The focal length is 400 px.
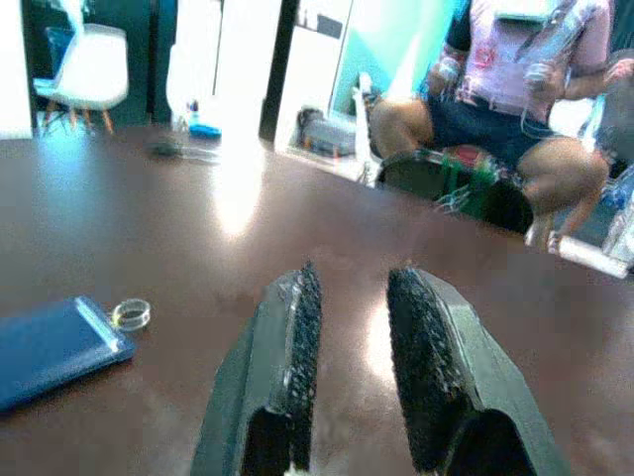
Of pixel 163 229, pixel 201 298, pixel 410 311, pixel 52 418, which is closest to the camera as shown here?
pixel 410 311

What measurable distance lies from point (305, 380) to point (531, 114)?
1428 mm

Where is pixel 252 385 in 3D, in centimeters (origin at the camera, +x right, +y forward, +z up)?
(-1.1, 6.9, -2.6)

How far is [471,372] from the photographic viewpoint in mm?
70

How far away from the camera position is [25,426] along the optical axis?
0.199 meters

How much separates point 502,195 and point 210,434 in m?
1.062

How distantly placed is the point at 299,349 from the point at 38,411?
0.202 m

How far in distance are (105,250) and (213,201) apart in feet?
0.586

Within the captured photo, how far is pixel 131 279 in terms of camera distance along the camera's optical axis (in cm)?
32.8

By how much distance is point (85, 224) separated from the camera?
0.397m

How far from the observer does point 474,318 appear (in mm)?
82

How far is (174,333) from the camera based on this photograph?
28.0cm

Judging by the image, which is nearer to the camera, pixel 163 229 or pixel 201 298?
pixel 201 298

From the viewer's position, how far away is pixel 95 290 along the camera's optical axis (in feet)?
0.998

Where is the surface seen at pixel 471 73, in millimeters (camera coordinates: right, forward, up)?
(511, 1329, 530)

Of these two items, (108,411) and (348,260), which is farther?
(348,260)

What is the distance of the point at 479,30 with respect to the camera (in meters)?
1.277
